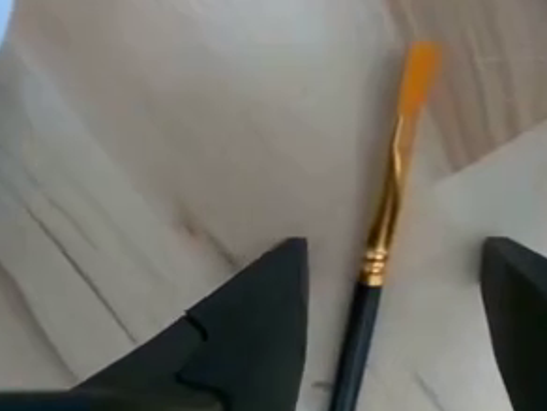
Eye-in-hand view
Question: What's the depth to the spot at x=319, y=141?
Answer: The camera is 0.104 meters from the spot at x=319, y=141.

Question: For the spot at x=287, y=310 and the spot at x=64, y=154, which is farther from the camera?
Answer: My answer is the spot at x=64, y=154.

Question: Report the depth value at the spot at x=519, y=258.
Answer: Estimated at 0.093 meters.

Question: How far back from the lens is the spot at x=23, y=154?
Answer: About 0.112 meters from the camera.

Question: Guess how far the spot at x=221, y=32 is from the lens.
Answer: That's 0.100 meters.

